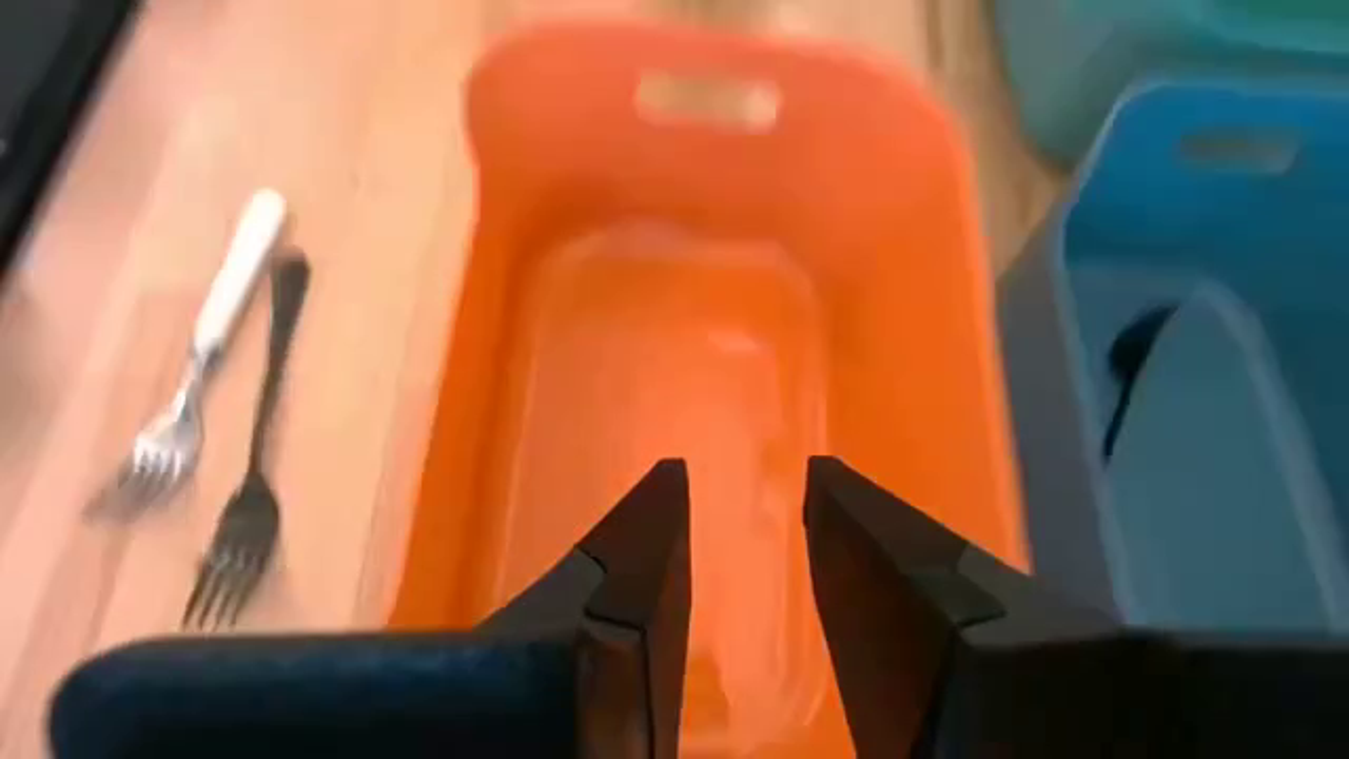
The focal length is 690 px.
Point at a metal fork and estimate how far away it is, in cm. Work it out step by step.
Location: (157, 466)
Opposite edges: (129, 512), (285, 211)
Size in pixels = √((285 − 129)² + (512 − 211)²) = 339 px
True size ≈ 15.2 cm
Depth = focal length × true size ÷ size in pixels = 690 × 15.2 ÷ 339 = 30.9 cm
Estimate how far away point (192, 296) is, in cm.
31.8
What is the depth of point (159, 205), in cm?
33.5
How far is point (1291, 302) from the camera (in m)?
0.344
